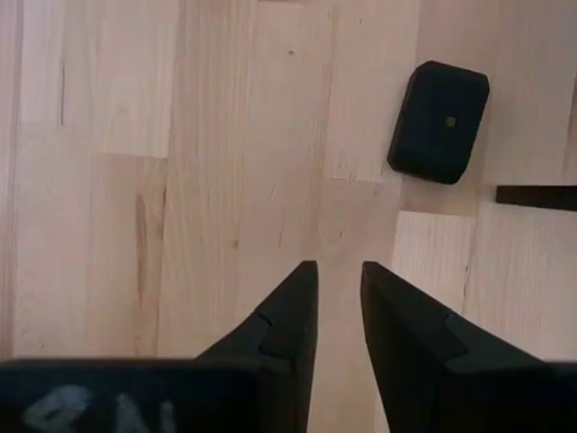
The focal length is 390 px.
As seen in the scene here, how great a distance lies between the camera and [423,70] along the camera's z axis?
207 millimetres

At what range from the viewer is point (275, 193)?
0.236 meters

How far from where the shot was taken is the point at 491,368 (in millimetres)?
53

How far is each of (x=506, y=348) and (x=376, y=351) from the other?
0.036 meters

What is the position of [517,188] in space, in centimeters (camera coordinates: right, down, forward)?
(13.2, -1.6, 21.6)

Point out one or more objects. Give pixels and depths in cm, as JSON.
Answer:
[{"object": "small black block", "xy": [439, 120], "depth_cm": 20.3}]

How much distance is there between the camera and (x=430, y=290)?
0.235 metres

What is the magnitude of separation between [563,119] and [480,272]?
104 millimetres

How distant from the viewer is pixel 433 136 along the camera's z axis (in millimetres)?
204

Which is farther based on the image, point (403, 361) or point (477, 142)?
point (477, 142)

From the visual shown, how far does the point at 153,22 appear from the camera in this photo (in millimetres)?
232

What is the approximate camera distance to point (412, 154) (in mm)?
207

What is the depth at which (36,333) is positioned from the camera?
255 mm

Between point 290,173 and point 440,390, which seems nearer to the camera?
point 440,390

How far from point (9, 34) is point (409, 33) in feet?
0.793

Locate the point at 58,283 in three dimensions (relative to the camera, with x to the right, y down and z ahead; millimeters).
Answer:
(-147, 43, 251)

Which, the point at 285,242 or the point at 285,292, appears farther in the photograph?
the point at 285,242

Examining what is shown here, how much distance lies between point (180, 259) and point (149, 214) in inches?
1.33
